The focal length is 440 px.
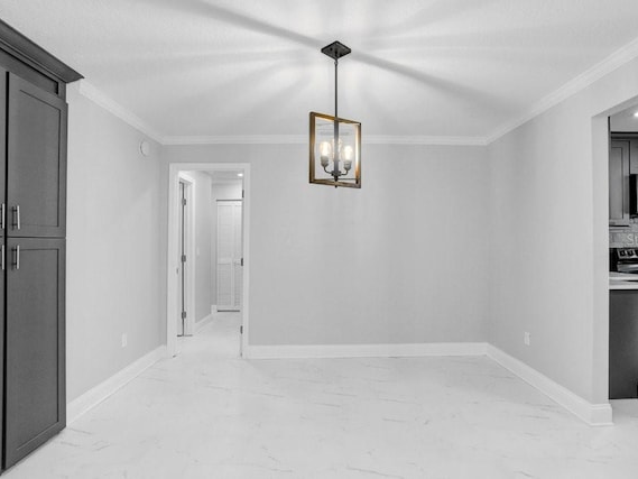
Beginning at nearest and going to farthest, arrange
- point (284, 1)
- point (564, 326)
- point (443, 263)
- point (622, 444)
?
point (284, 1) → point (622, 444) → point (564, 326) → point (443, 263)

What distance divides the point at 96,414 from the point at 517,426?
2.92 m

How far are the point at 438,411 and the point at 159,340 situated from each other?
9.90 feet

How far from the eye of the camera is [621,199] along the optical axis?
4.42m

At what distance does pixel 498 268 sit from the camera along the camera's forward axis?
451 centimetres

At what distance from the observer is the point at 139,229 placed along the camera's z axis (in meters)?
4.25

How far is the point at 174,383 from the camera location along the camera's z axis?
154 inches

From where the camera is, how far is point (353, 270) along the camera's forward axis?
475cm

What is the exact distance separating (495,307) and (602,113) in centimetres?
232

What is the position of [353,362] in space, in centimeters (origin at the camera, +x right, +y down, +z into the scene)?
(36, 126, 450)

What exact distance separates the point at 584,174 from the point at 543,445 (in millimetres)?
1819

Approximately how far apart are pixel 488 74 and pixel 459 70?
0.79 ft

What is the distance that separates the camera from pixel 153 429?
9.72 feet

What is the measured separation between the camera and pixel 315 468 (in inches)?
95.2

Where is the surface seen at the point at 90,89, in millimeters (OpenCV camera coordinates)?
(-1681, -1106, 3311)

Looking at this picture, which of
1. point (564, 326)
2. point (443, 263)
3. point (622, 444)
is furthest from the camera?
point (443, 263)

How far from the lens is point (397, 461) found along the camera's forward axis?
2.47 metres

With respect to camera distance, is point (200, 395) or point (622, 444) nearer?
point (622, 444)

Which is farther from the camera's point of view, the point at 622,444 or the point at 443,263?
the point at 443,263

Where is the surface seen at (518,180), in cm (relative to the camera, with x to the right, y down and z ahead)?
(185, -55, 404)

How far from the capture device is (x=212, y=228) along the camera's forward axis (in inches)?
290

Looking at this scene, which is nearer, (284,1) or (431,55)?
(284,1)

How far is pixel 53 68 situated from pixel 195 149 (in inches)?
79.2
